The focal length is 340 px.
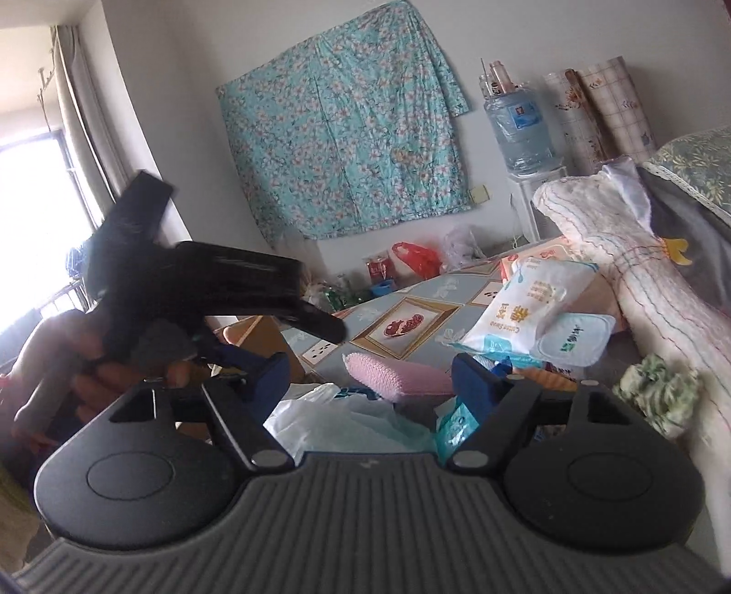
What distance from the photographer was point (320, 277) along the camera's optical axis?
6.932 feet

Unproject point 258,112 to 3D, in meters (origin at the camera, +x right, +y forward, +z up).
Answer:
(-0.644, 1.757, 0.995)

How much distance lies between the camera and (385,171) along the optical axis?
176.5 centimetres

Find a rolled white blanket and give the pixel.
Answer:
[640,274]

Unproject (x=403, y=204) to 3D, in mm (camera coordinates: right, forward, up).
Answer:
(187, 1818, 418)

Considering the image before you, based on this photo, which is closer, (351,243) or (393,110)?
(393,110)

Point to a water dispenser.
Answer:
(521, 133)

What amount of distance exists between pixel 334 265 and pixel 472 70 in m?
1.376

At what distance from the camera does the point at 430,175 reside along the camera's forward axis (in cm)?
173.1

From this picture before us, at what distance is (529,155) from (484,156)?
0.298 metres

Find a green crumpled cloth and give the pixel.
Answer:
[658,393]

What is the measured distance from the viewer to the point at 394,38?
1.453m

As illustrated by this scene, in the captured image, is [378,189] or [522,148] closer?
[522,148]

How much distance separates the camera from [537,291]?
0.926 ft

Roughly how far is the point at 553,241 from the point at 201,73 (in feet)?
7.481

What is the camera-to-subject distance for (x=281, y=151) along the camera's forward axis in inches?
71.69

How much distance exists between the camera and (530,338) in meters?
0.261

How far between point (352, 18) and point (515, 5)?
881mm

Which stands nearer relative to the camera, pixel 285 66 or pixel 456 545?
pixel 456 545

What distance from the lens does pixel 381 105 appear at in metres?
1.623
